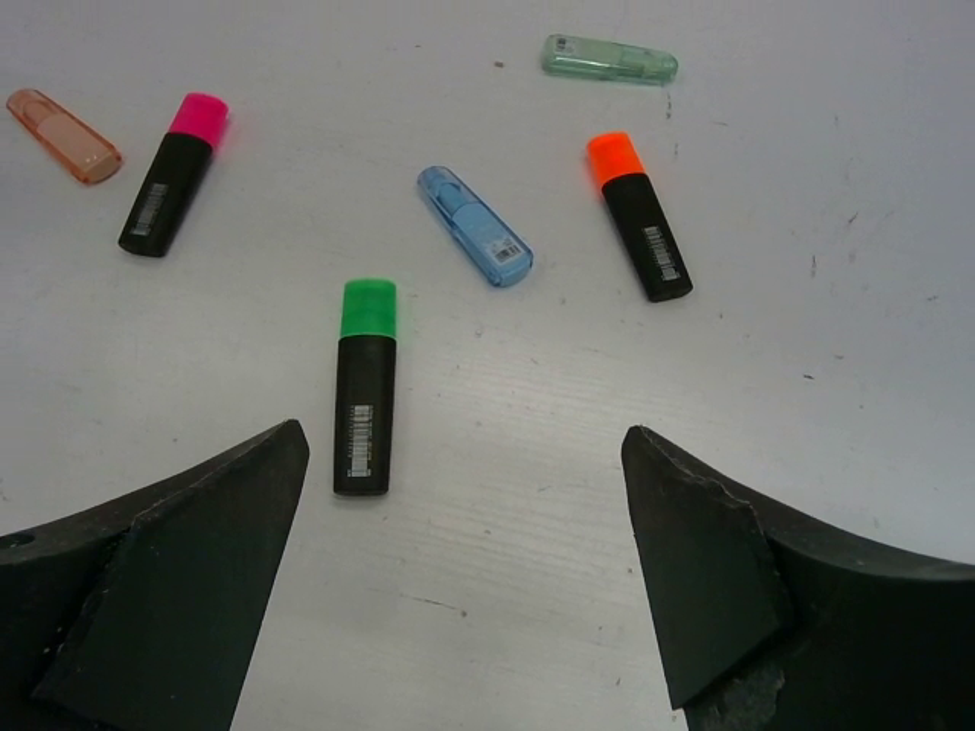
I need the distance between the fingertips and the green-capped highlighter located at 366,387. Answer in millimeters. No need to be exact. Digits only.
131

